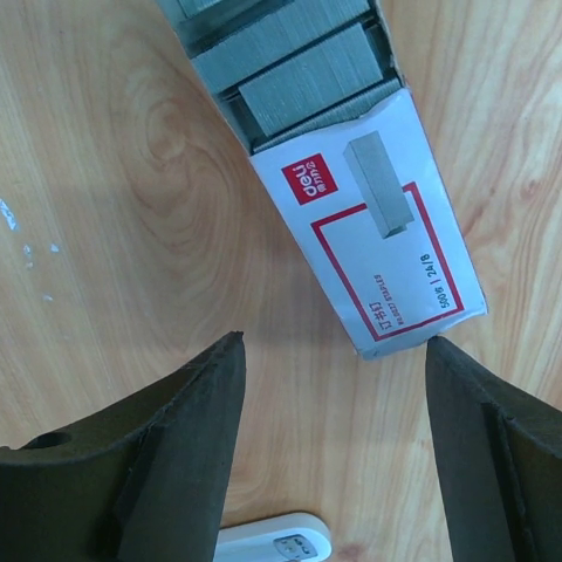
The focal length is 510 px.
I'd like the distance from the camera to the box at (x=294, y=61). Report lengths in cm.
10.3 centimeters
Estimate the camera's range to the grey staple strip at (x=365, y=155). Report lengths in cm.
11.2 centimeters
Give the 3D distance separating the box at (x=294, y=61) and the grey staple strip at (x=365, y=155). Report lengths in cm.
2.4 centimeters
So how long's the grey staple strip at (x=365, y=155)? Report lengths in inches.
1.0 inches
